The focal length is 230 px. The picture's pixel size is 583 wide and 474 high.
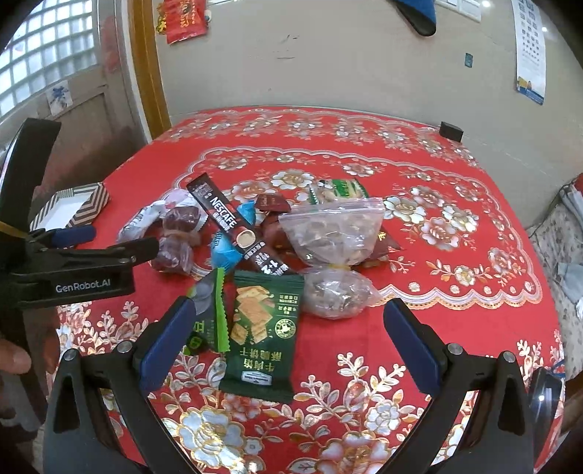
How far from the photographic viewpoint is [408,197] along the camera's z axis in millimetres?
285

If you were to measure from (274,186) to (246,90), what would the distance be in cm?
51.0

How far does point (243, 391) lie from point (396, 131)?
577 mm

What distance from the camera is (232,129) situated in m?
0.47

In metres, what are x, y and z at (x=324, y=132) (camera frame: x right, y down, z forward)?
(0.070, -0.219, 0.439)

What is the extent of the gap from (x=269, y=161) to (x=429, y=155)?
326mm

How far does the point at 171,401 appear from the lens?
0.12 metres

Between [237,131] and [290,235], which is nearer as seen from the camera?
[290,235]

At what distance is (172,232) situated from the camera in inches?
7.81

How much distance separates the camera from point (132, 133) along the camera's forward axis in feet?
1.93

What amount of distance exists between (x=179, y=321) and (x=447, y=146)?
620 millimetres

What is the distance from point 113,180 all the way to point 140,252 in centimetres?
36.8

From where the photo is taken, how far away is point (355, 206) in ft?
0.64

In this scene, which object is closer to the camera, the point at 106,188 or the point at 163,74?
the point at 106,188

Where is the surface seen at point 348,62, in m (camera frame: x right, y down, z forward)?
(0.161, -0.494, 0.486)

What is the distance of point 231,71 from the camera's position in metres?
0.56

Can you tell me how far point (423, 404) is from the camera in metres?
0.12

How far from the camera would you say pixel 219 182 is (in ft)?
1.02

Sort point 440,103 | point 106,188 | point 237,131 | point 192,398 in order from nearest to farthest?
point 192,398
point 106,188
point 237,131
point 440,103

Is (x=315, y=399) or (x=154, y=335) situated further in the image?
(x=315, y=399)

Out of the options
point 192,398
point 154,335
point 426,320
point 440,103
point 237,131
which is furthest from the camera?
point 440,103

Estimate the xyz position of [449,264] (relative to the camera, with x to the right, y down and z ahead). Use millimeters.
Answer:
(175, 30, 205)

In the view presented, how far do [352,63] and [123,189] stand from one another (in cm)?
64.6
